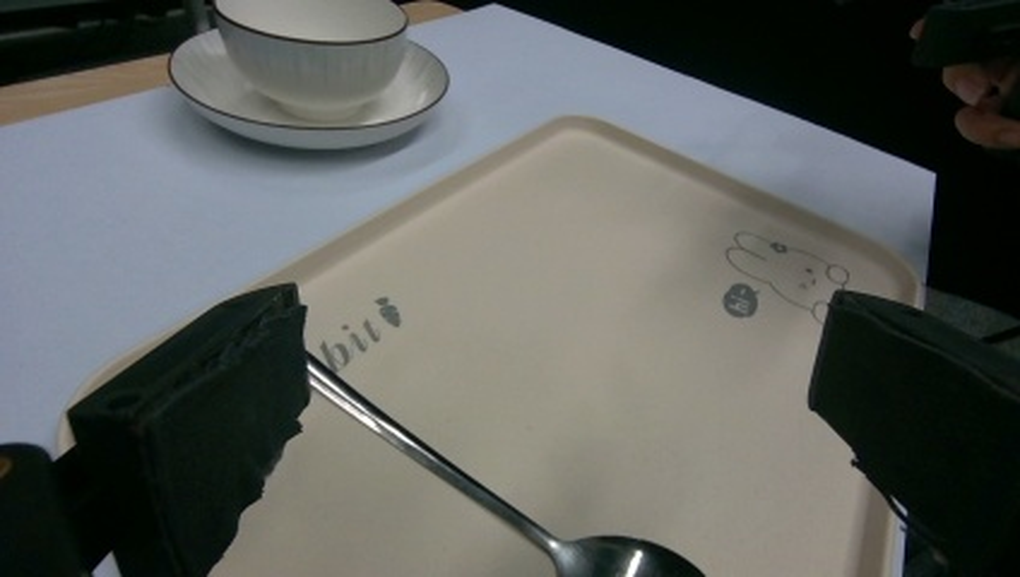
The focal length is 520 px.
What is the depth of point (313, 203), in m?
0.303
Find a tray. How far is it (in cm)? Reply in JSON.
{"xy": [568, 311], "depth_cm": 26.7}
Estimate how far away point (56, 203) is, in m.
0.268
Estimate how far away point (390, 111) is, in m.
0.377
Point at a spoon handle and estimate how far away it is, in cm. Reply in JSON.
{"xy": [328, 383], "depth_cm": 21.3}
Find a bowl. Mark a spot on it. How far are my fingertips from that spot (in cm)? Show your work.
Where the fingertips would meet: at (554, 323), depth ≈ 11.4 cm
Bowl: at (313, 49), depth ≈ 29.2 cm
Forward = object depth − fingertip depth = 29.2 − 11.4 = 17.8 cm
Right of the fingertips ≈ -12.0 cm
Down from the fingertips ≈ -14.3 cm
Total distance = √(forward² + right² + down²) = √(17.8² + (-12.0)² + (-14.3)²) = 25.8 cm
